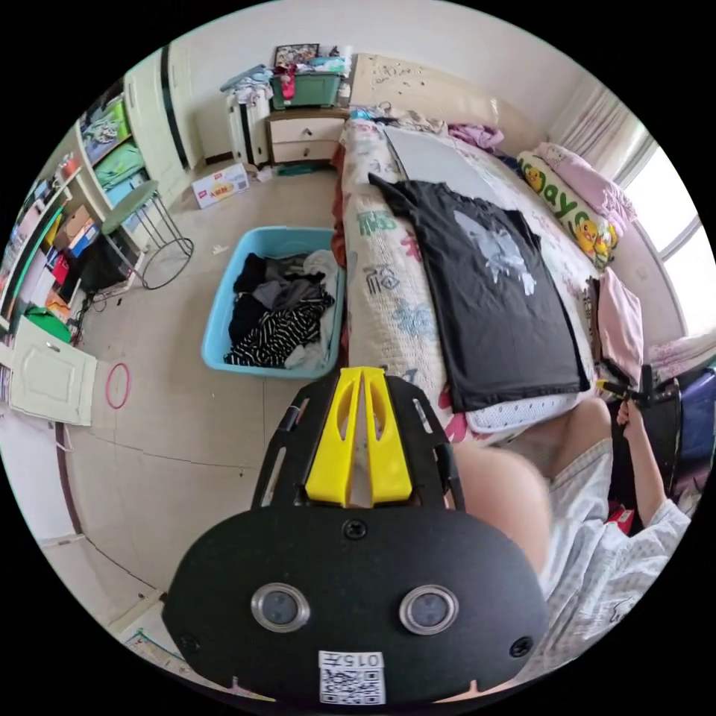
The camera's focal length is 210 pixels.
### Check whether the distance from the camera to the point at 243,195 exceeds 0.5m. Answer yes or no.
yes

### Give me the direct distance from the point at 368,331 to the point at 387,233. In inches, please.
about 11.4in

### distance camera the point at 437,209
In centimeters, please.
about 52.6cm

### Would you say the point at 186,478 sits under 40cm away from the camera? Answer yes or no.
no

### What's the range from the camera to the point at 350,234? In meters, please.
about 0.542m

